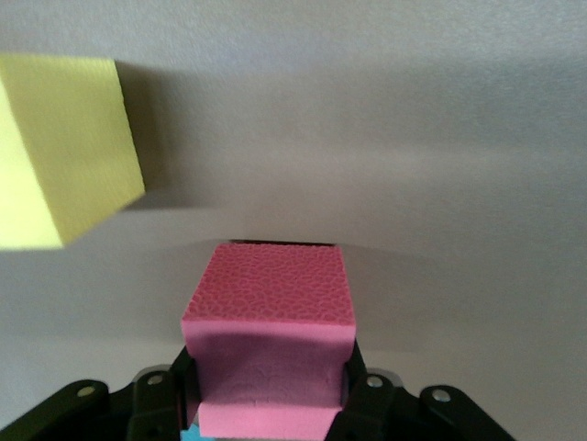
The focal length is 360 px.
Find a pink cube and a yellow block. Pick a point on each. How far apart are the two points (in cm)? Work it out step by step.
Pink cube: pixel (268, 322), depth: about 12.0 cm
Yellow block: pixel (70, 172), depth: about 12.4 cm
Difference in the image plane: about 8.7 cm
Depth difference = 12.4 - 12.0 = 0.4 cm
Straight-line distance = sqrt(difference in the image plane^2 + depth difference^2) = sqrt(8.7^2 + 0.4^2) = 8.7 cm
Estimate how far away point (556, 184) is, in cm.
15.7
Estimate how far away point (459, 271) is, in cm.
17.8
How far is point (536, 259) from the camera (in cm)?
17.2
